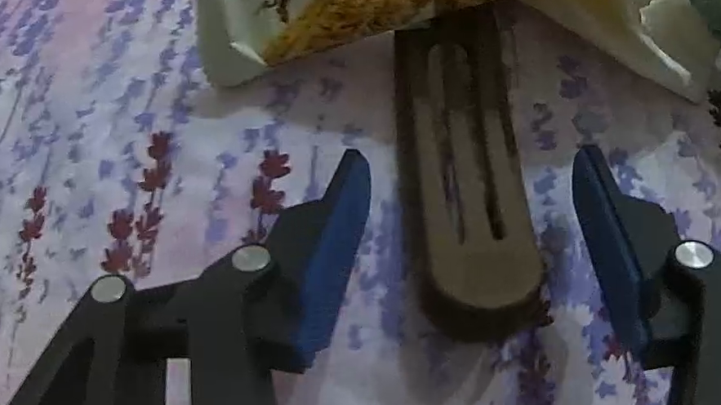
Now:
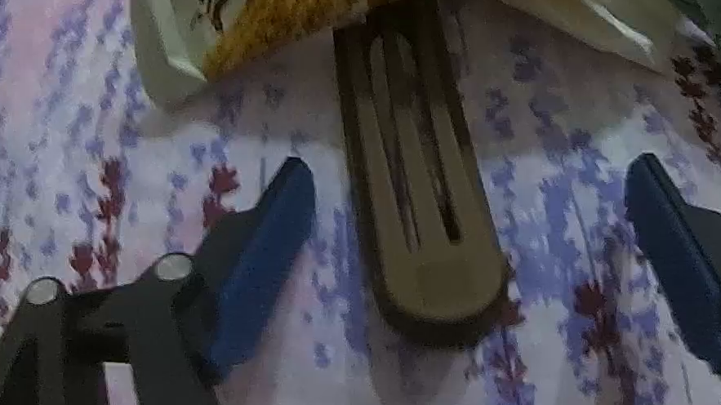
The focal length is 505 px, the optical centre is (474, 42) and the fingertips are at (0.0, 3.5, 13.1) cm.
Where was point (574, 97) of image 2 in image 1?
[615, 118]
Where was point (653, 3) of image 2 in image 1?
[695, 37]
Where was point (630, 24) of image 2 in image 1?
[672, 54]
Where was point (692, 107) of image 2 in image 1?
out of view
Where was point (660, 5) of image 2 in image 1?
[702, 39]
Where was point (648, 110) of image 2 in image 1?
[682, 136]
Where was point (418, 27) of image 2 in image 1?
[476, 37]
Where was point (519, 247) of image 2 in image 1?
[553, 251]
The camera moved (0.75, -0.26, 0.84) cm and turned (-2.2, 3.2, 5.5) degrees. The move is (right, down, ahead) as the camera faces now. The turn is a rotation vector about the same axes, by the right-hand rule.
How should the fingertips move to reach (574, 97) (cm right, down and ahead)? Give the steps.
In image 1: (615, 118)
Lens distortion: too large to triangulate
Depth ≈ 14.4 cm
Right of the camera = (x - centre x) · depth / focal length = (574 - 474) · 14.4 / 505 = 2.9 cm
Down from the camera = (y - centre y) · depth / focal length = (97 - 42) · 14.4 / 505 = 1.6 cm
From the fingertips = (right, down, depth) - fingertips = (2.9, 1.6, 14.4) - (0.0, 3.5, 13.1) = (2.9, -1.9, 1.3) cm
Would closing now pinch that exact spot? no
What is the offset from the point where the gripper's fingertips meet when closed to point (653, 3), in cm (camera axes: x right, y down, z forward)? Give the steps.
In image 1: (695, 37)
Lens distortion: too large to triangulate
Depth ≈ 15.0 cm
Right of the camera ≈ 5.6 cm
Down from the camera ≈ -1.2 cm
From the fingertips = (right, down, depth) - fingertips = (5.6, -1.2, 15.0) - (0.0, 3.5, 13.1) = (5.6, -4.7, 1.9) cm
Would closing now pinch that exact spot? no
